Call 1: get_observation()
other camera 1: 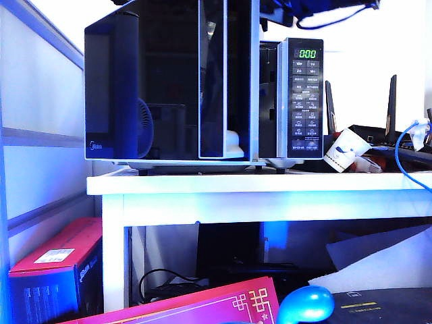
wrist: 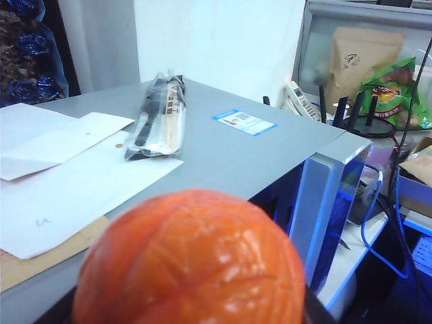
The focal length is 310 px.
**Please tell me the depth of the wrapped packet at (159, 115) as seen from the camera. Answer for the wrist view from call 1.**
About 32.5 centimeters

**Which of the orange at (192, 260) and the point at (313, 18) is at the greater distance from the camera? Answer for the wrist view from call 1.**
The point at (313, 18)

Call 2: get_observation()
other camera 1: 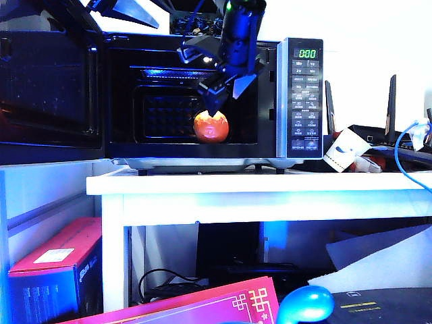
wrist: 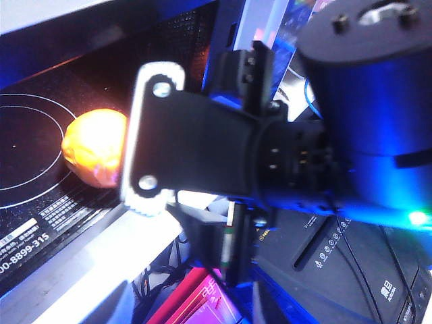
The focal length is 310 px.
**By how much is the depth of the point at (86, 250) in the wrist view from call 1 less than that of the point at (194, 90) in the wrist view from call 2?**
15.6 centimeters

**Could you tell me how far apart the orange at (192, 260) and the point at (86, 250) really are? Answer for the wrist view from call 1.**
About 12.7 centimeters

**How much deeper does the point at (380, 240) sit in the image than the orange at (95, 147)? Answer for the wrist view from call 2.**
About 49.5 centimeters

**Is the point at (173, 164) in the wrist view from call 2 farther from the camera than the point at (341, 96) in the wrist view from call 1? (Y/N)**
N

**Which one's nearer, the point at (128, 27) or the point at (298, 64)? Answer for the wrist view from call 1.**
The point at (128, 27)

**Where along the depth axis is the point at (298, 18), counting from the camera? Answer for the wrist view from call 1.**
About 92.2 centimeters

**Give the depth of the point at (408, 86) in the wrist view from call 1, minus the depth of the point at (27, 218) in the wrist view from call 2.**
52.0 centimeters

